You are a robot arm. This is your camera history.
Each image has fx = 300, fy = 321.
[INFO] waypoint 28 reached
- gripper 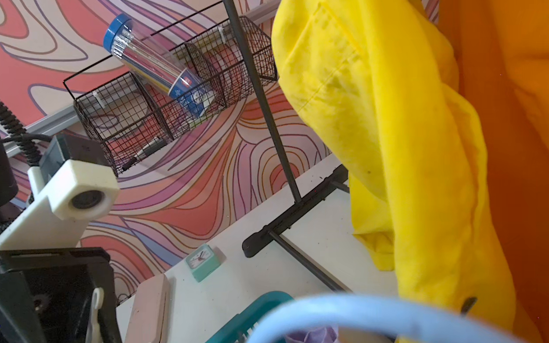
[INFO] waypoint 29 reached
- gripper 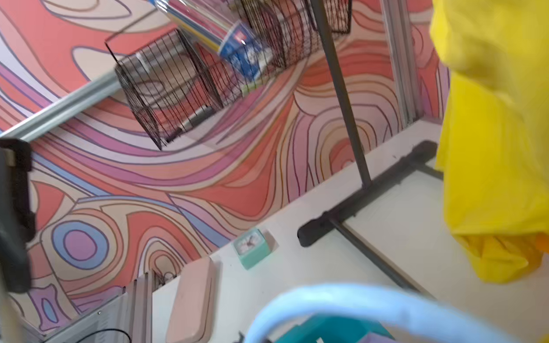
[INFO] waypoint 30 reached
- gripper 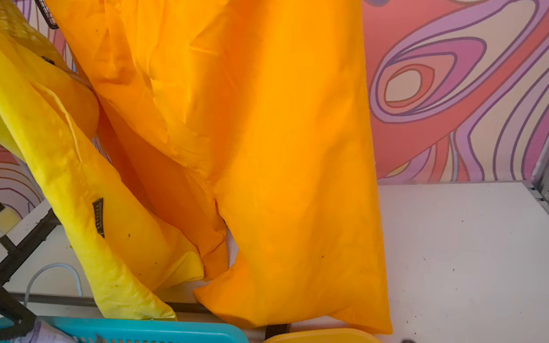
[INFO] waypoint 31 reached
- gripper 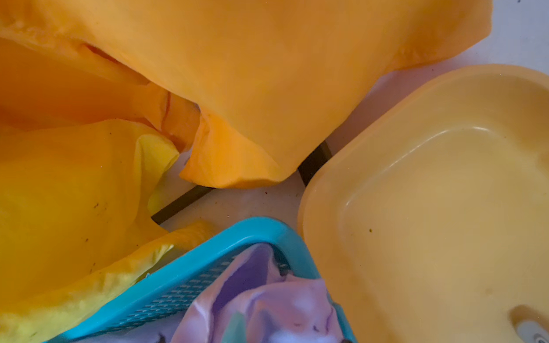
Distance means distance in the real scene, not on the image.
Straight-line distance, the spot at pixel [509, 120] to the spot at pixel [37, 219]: 31.0 centimeters.
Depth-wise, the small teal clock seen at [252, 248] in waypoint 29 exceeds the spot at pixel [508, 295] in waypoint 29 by 19.9 centimeters.
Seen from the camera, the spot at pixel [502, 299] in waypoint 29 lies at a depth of 35.0 centimeters.
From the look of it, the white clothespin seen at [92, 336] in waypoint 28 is 16.9 centimeters from the camera.
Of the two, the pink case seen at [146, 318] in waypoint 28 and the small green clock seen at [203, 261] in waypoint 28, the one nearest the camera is the pink case.
